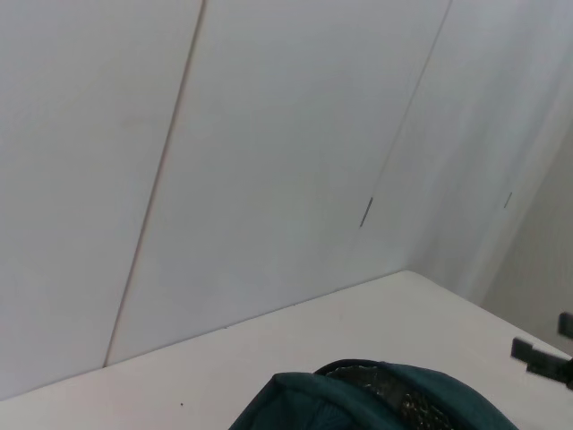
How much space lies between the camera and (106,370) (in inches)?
18.25

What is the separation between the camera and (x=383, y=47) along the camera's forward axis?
572mm

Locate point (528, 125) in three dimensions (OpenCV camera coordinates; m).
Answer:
(0.524, -0.194, 1.164)

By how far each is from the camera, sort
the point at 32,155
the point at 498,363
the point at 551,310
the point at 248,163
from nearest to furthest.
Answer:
the point at 32,155 → the point at 248,163 → the point at 498,363 → the point at 551,310

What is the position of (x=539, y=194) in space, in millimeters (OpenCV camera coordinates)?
(758, -67, 1613)

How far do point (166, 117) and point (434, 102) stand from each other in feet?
1.50

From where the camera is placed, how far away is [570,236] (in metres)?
1.58

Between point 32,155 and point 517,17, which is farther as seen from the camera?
point 517,17

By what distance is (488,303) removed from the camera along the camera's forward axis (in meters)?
1.72

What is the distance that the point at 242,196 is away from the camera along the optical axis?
499mm

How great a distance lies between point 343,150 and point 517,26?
447 mm

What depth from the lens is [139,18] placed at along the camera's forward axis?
0.34 m

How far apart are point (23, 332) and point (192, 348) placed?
18.5 centimetres

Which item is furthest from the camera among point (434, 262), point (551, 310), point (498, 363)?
point (551, 310)

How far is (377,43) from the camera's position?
559 mm

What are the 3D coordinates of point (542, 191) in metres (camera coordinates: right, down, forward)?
(0.764, -0.077, 1.609)

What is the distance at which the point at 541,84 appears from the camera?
3.608ft

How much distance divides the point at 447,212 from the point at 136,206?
2.378 feet

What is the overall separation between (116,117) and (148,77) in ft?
0.11

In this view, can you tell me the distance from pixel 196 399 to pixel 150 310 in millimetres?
86

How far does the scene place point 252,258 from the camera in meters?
0.56

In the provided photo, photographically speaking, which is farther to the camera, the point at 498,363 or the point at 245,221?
the point at 498,363
